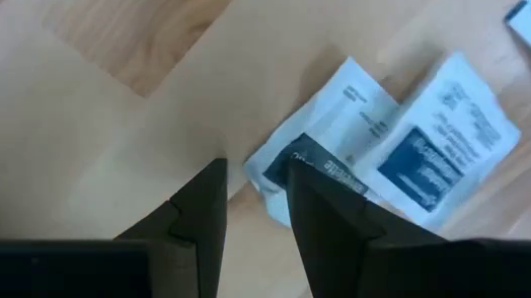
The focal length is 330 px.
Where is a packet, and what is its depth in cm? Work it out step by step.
Location: (430, 162)
Edges: (388, 201), (489, 90)
Size in pixels = √((489 - 388)² + (201 - 90)²) = 150 px
Real size ≈ 5.0 cm
Distance = focal length × real size / size in pixels = 330 × 5.0 / 150 = 11.0 cm
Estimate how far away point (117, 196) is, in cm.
10.8
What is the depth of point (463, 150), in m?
0.115
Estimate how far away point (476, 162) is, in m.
0.118
